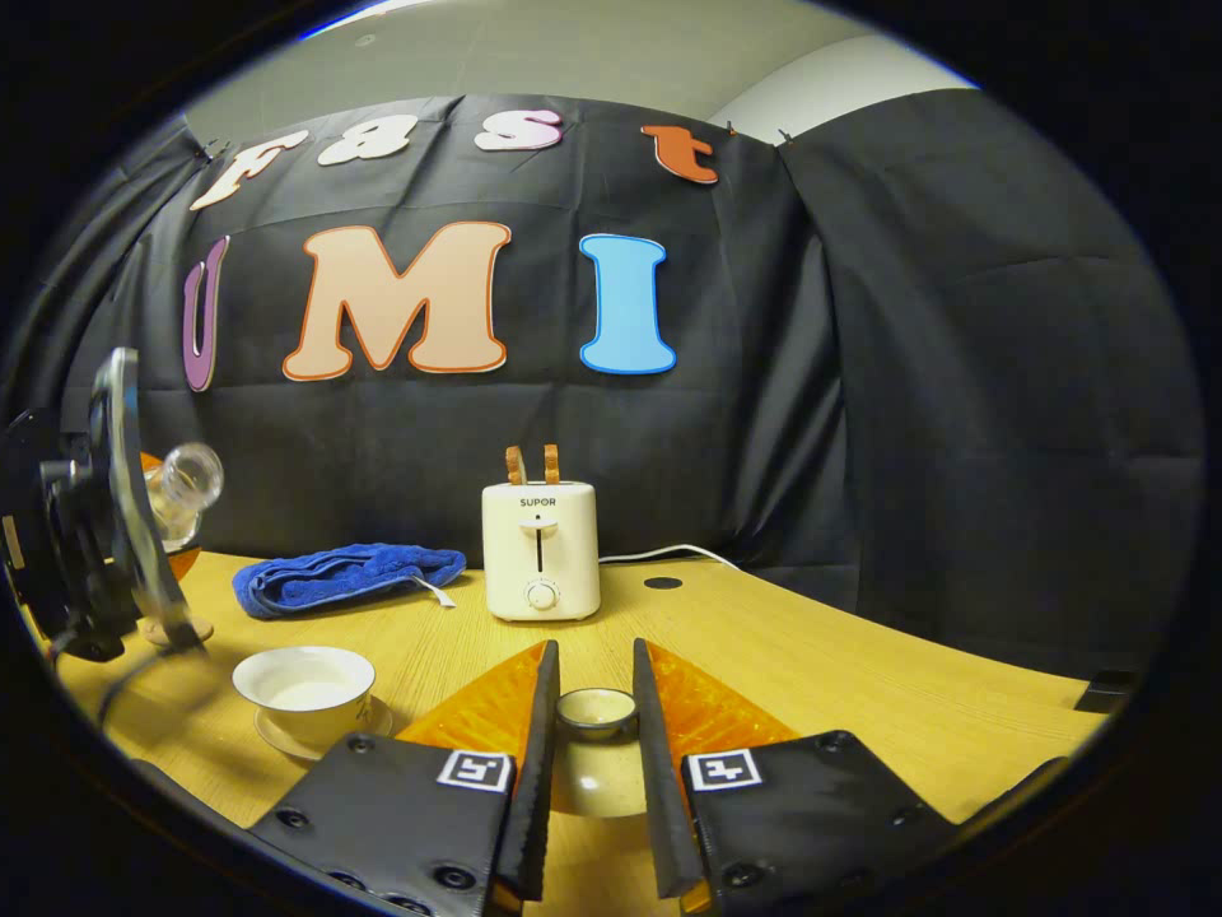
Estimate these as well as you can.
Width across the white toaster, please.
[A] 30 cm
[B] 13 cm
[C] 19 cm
B
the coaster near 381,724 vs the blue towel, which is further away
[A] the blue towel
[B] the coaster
A
